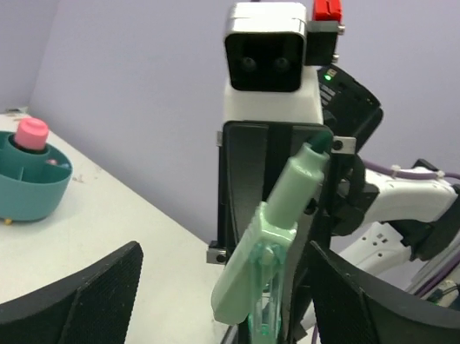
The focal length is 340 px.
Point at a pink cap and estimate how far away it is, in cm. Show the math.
Pixel: (31, 134)
Endpoints: (27, 149), (35, 118)
Size in the image = √((35 - 27)² + (149 - 118)²) = 32 px
Real size ≈ 5.0 cm
Depth = focal length · real size / size in the image = 340 · 5.0 / 32 = 53.1 cm
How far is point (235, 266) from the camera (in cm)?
12.8
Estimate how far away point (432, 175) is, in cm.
42.0
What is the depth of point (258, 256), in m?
0.11
